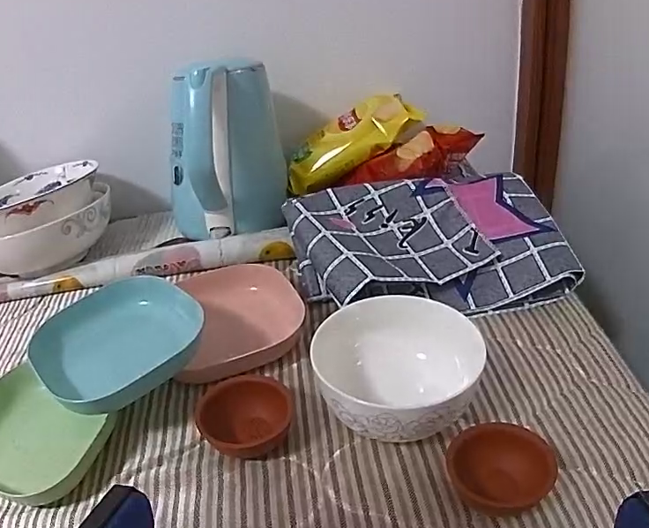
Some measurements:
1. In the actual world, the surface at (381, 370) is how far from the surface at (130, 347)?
21.1 centimetres
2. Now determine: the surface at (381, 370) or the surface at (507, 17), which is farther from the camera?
the surface at (507, 17)
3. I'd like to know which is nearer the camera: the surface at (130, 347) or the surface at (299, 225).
the surface at (130, 347)
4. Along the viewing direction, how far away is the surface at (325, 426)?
39.1 centimetres
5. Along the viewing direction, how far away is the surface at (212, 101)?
54.9 centimetres
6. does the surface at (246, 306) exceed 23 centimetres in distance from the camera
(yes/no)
yes
